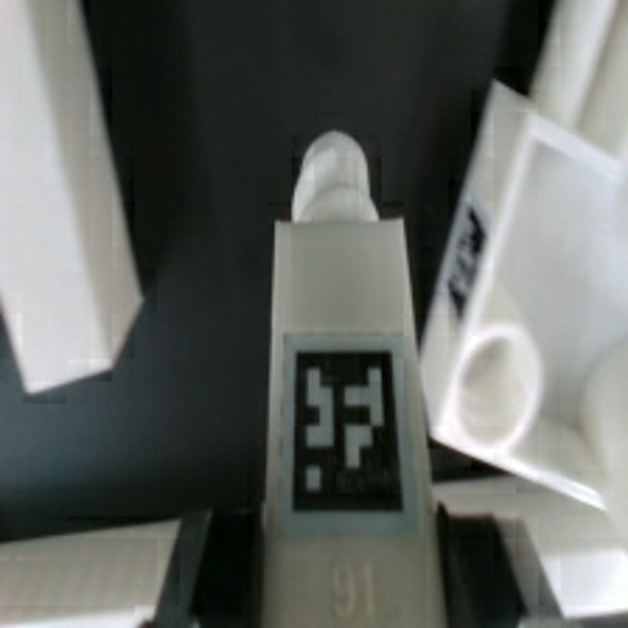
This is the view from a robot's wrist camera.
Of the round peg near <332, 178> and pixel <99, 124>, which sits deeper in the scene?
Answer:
pixel <99, 124>
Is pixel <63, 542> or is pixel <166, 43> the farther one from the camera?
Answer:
pixel <63, 542>
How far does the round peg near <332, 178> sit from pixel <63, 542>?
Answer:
18 cm
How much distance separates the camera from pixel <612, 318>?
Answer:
18 cm
